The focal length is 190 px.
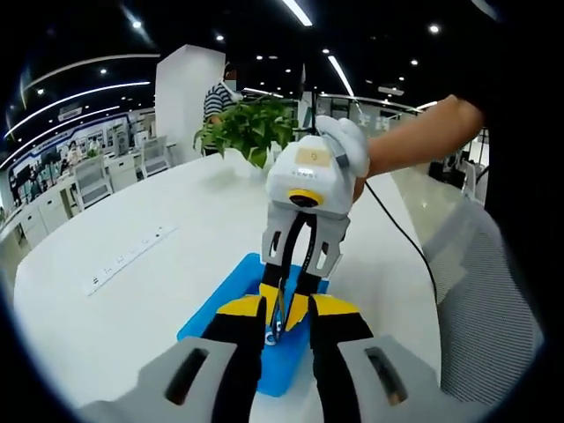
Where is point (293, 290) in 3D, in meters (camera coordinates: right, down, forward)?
(0.010, 0.111, 0.253)

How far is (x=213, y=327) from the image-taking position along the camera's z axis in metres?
0.07

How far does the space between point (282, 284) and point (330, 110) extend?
669.4cm

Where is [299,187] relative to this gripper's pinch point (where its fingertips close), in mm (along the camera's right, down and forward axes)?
(6, -77, 15)

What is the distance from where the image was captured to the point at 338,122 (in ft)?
0.43

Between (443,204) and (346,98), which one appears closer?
(443,204)

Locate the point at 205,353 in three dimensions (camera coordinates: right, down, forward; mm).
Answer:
(-32, 55, 53)

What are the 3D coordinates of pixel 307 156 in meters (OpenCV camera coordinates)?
(0.015, -0.041, 0.131)

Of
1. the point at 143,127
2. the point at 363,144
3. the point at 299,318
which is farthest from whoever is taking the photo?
the point at 143,127

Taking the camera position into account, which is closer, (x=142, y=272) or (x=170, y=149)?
(x=142, y=272)

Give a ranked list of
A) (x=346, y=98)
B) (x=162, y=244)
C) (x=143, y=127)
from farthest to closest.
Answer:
(x=346, y=98), (x=143, y=127), (x=162, y=244)

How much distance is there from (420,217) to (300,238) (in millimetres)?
2578

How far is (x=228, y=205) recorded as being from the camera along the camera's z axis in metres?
0.52

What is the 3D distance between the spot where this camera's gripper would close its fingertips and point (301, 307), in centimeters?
6.0

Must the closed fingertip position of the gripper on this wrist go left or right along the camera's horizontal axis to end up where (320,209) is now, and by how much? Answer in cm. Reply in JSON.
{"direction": "right", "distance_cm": 2.5}

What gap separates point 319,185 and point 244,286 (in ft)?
0.65

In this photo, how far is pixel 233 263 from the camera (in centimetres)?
31.6

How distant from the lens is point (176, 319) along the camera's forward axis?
0.20 metres

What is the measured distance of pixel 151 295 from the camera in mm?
225

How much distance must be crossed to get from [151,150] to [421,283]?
9.796 feet

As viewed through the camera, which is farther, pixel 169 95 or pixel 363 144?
pixel 169 95

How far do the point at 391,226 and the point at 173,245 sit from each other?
20.86 inches

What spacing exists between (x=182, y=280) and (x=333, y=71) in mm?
5485

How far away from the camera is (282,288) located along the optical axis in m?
0.18

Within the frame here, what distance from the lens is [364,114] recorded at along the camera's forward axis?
17.139 ft

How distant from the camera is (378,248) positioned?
1.169 ft

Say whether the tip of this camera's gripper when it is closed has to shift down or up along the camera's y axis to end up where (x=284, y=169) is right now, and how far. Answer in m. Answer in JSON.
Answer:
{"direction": "up", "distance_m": 0.089}
